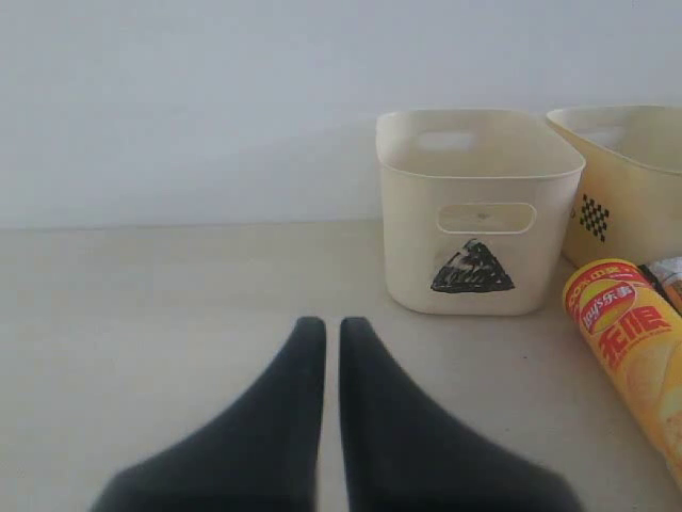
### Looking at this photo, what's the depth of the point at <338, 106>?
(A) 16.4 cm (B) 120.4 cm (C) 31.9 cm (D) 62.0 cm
D

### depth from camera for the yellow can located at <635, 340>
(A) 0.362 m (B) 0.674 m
A

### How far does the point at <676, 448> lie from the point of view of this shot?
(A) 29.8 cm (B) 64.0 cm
A

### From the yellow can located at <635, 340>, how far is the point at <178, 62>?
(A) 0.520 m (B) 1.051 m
A

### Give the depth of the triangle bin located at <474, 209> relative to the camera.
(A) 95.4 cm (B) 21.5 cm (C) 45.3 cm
C

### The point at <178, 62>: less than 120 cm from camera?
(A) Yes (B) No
A

